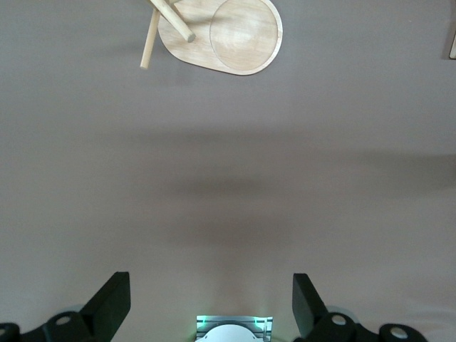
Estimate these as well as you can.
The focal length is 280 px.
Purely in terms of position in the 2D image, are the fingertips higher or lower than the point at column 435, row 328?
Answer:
Higher.
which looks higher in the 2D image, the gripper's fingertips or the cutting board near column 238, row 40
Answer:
The cutting board near column 238, row 40.
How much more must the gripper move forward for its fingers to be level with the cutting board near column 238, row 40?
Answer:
13.5 inches.
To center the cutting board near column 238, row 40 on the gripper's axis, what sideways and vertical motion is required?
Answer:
Right by 0.9 inches, up by 10.5 inches.
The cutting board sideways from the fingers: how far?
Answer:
Right by 0.9 inches.
